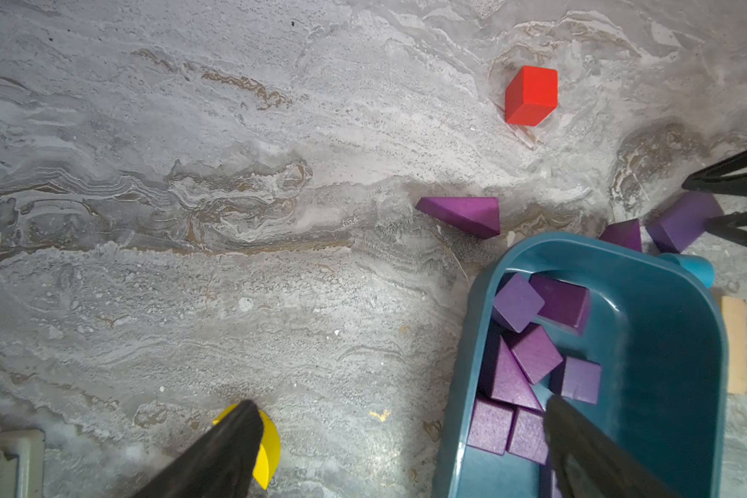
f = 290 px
**Of the two sideways gaps around the teal storage bin seen at (654, 337), is the gap to the left border the smaller one?**
no

**If horizontal pixel positions are counted from the image's left edge, is the small purple brick seen at (677, 227)'s value smaller or larger than the gripper's?**
larger

